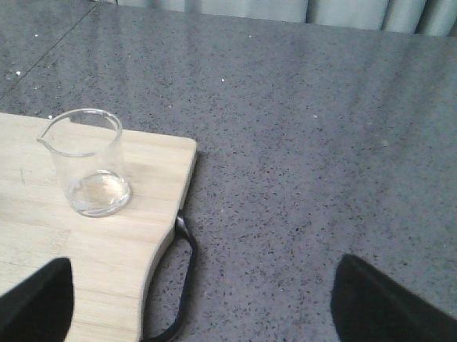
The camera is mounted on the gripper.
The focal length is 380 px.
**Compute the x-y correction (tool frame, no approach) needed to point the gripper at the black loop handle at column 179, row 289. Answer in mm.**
Left: 19 millimetres, down: 84 millimetres.

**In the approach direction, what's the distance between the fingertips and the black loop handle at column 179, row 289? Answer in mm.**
110 millimetres.

